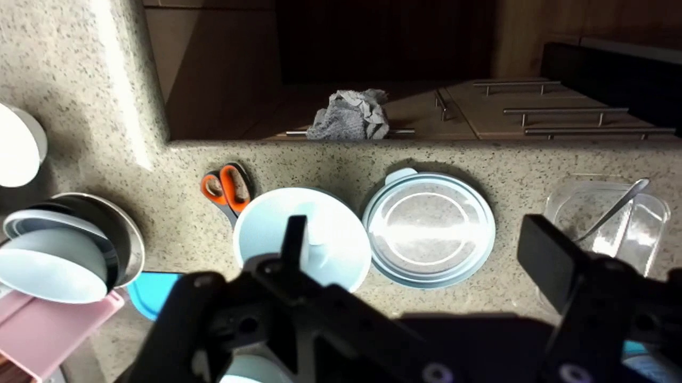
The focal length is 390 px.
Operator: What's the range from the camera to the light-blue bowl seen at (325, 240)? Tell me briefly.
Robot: Around 57.9cm.
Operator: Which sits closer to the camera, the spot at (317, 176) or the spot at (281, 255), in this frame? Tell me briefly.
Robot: The spot at (281, 255), by the look of it.
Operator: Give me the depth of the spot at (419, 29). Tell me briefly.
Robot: 124.5cm, roughly.
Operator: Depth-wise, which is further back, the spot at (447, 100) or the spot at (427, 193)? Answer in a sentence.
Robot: The spot at (447, 100) is further away.
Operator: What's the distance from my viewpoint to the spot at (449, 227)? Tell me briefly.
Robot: 55.4cm or so.
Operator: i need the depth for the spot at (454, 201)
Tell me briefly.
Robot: Estimated at 53.6cm.
